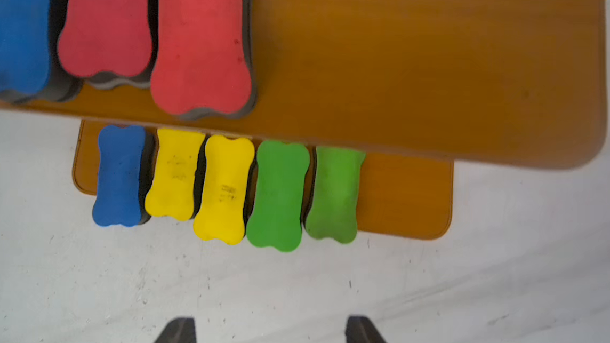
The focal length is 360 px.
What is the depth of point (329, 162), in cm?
25.5
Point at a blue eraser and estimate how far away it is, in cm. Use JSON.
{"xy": [10, 62], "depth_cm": 14.0}
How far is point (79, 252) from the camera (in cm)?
29.0
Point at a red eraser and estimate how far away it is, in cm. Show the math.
Location: (202, 78)
Edge pixels: (158, 20), (249, 19)
Size in the image = √((249 − 158)² + (20 − 19)²) = 91 px
True size ≈ 3.5 cm
Distance from the camera = focal length × true size ÷ size in the image = 360 × 3.5 ÷ 91 = 13.8 cm
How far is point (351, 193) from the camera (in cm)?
25.2
